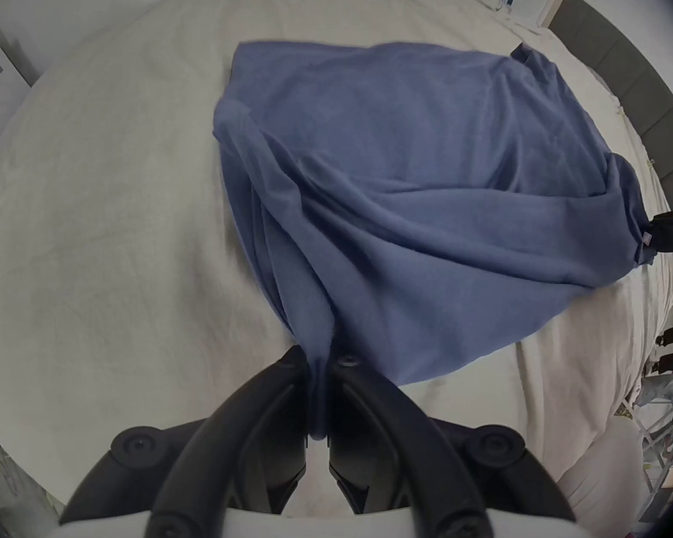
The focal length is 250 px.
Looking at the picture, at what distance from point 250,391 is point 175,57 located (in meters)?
0.353

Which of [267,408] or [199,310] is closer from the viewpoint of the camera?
[267,408]

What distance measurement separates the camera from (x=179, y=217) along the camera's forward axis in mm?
139

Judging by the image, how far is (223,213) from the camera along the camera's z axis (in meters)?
0.142

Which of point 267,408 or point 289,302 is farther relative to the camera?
point 289,302

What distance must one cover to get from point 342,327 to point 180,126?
199 millimetres

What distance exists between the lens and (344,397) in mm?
79

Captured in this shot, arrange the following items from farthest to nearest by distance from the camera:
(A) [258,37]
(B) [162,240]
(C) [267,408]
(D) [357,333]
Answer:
1. (A) [258,37]
2. (B) [162,240]
3. (D) [357,333]
4. (C) [267,408]

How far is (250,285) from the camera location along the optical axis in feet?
0.446

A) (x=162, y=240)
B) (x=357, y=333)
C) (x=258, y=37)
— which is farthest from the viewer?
(x=258, y=37)

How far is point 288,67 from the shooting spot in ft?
0.516

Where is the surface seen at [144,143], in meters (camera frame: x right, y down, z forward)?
(-0.163, -0.104, 0.147)

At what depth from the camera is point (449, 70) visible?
0.172m

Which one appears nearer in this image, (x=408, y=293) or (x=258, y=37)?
(x=408, y=293)

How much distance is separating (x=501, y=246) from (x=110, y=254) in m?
0.279

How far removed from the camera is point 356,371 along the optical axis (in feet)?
0.279

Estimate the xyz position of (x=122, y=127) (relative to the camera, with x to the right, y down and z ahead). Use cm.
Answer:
(-20.7, -13.4, 14.9)

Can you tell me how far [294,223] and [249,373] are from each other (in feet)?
0.289

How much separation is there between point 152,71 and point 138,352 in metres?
0.308

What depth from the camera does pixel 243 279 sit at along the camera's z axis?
0.136 meters

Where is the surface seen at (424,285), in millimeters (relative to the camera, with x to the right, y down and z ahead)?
(47, 9, 127)

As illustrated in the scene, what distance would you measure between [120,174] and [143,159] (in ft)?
0.083

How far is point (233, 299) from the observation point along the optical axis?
0.134m
